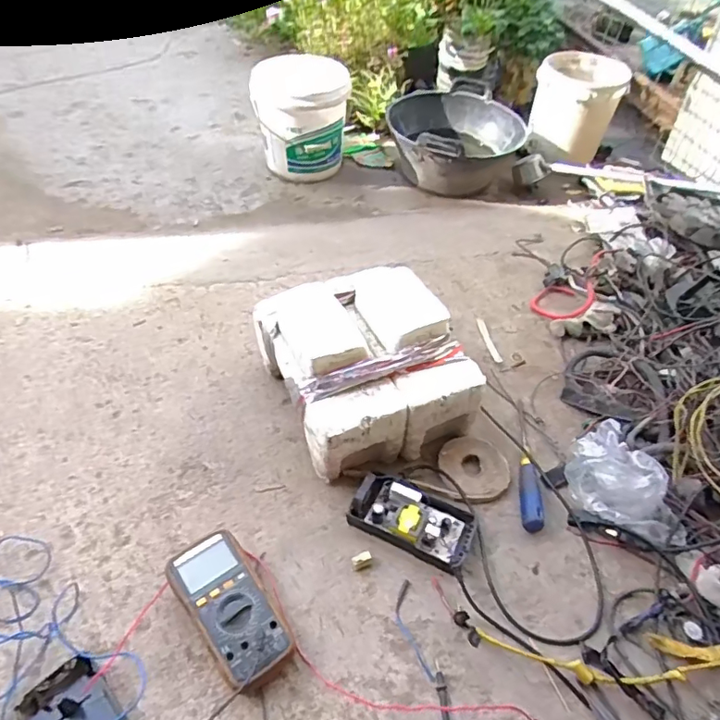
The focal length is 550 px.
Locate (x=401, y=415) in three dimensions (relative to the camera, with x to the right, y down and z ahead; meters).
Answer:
(0.059, 0.080, 0.786)

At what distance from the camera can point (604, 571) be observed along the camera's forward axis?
765mm

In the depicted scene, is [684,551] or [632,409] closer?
[684,551]

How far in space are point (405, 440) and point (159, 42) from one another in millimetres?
1835

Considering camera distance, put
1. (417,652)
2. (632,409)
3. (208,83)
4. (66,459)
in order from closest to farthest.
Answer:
(417,652) → (66,459) → (632,409) → (208,83)

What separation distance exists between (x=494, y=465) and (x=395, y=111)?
104.4cm

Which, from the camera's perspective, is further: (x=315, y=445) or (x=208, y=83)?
(x=208, y=83)

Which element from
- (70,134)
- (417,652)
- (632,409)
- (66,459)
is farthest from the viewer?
(70,134)

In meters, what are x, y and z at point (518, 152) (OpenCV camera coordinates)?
(0.431, -0.564, 1.485)

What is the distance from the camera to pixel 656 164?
143.9cm

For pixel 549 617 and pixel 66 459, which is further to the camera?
pixel 66 459

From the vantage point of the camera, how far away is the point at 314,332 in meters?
0.823

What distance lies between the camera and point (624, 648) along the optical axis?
688 millimetres

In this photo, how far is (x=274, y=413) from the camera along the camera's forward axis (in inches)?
36.69

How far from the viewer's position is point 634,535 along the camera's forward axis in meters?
0.780

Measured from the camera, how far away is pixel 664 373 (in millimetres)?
894

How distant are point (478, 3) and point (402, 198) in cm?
61.4

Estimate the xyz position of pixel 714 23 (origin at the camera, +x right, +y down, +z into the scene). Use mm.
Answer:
(765, -725, 1179)

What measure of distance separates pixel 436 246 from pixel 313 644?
0.862 meters

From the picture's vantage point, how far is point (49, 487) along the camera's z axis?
0.794 metres

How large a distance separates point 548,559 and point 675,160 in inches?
43.63

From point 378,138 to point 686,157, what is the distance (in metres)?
0.809

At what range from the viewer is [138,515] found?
779 mm
